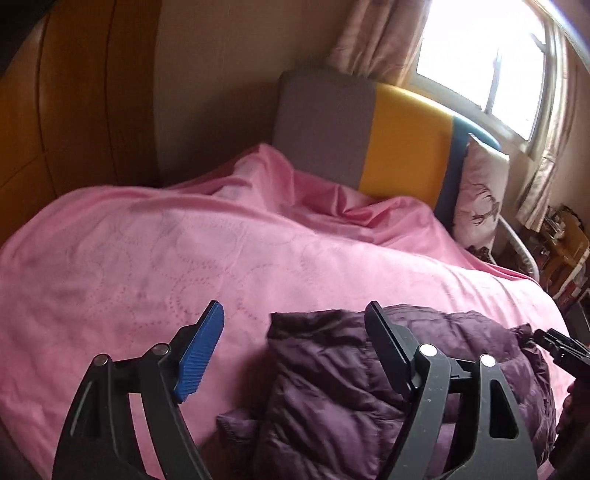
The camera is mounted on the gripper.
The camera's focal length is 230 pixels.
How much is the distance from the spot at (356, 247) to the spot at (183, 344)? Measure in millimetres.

Best guess: 367mm.

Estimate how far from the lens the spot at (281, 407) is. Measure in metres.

0.151m.

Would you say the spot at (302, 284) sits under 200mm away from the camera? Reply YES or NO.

NO

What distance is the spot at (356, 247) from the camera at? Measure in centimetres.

About 40.9cm.

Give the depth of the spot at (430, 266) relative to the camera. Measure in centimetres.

39.9cm.

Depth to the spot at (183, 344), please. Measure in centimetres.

Close to 7.8cm.

